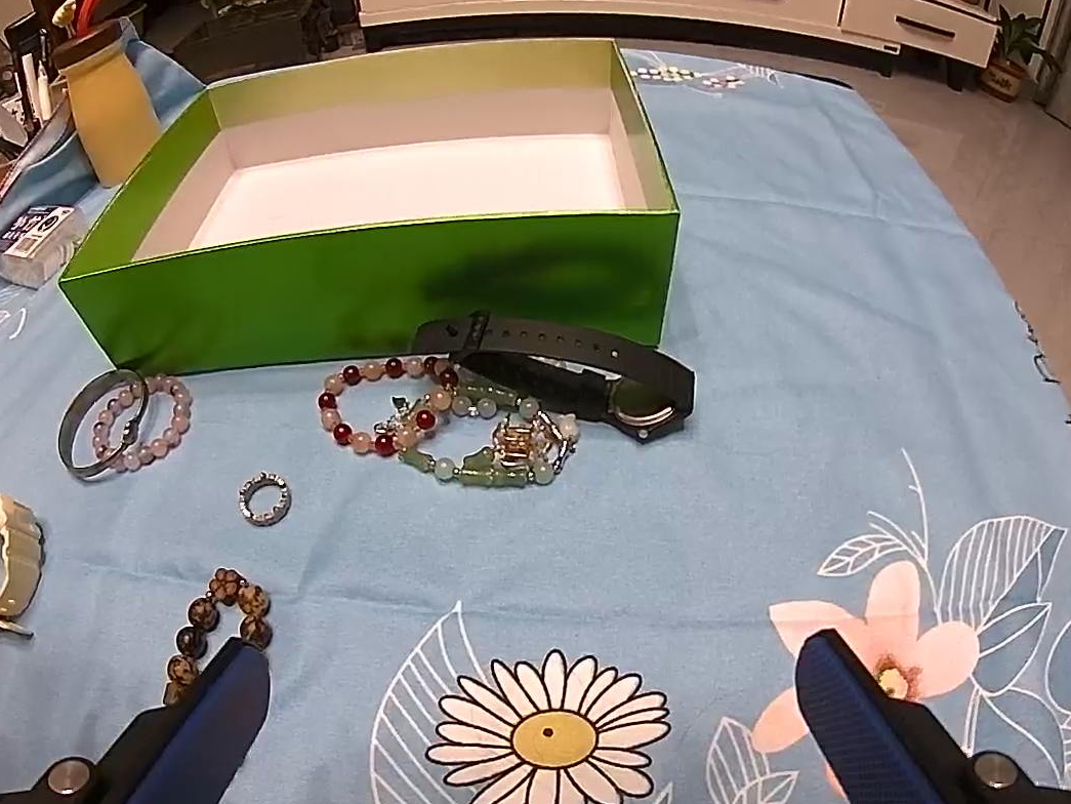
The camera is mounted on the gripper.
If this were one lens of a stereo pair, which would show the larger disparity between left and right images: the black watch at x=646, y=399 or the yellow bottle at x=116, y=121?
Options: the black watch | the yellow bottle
the black watch
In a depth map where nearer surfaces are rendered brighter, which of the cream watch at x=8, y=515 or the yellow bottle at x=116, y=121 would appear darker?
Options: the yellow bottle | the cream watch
the yellow bottle
